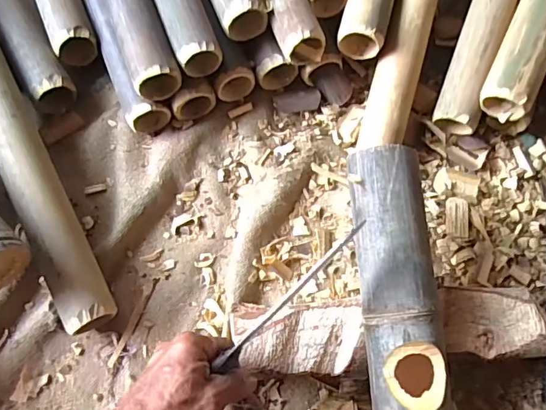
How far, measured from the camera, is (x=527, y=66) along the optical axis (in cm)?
51.2

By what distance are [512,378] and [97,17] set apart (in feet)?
2.18

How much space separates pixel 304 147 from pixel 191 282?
217 mm

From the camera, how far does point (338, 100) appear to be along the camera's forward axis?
62.9 cm

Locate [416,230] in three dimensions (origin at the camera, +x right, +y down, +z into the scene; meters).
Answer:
(0.135, 0.024, 0.440)

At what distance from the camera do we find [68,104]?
611mm

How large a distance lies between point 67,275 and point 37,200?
8.9 centimetres

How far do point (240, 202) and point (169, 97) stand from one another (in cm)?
15.3

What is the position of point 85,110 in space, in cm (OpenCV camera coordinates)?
(-24.8, -12.5, 62.4)

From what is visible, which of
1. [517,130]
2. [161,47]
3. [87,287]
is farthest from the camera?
[517,130]

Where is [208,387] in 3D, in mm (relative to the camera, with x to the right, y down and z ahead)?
(-51, 145, 372)

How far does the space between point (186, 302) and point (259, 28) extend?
34.6 cm

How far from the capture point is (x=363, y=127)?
583 millimetres

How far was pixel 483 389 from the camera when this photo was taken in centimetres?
50.5

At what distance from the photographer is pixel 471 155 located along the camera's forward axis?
0.60m

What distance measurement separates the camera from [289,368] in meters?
0.47

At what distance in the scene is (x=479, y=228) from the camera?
56.3 centimetres

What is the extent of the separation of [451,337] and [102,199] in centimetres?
43.4

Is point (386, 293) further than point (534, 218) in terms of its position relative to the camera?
No

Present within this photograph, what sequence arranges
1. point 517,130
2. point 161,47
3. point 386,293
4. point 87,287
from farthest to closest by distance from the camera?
point 517,130 → point 161,47 → point 87,287 → point 386,293

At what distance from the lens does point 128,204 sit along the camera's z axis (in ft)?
1.82

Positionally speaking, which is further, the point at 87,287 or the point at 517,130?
the point at 517,130

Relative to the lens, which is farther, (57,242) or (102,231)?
(102,231)
